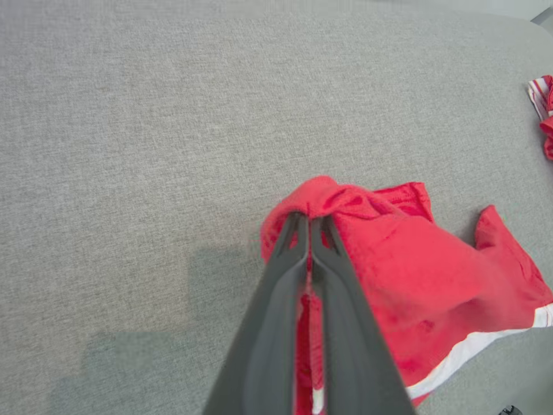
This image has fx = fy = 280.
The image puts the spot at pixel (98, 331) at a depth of 0.177 m.
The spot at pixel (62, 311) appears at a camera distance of 0.174 m.
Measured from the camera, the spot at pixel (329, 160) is 0.241 m away.
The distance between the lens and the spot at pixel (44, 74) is 0.200 m.
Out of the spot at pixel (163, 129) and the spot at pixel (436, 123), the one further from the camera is the spot at pixel (436, 123).
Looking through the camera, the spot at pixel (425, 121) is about 0.284 m away.
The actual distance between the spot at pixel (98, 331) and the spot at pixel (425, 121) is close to 0.332 m.
